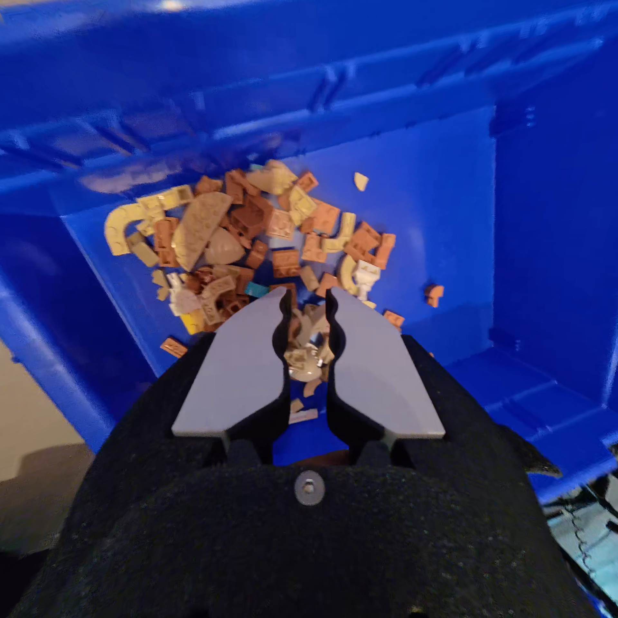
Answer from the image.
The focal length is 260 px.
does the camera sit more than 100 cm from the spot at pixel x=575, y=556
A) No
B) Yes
B) Yes

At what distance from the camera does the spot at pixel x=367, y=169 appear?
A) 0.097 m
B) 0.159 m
B) 0.159 m

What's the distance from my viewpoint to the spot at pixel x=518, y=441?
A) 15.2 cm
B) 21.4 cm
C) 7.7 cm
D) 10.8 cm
D) 10.8 cm

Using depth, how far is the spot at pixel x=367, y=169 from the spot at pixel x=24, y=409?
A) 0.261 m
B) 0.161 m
A) 0.261 m

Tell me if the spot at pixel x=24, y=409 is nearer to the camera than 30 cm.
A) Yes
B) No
A) Yes

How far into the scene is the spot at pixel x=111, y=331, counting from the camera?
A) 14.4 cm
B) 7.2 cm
A) 14.4 cm

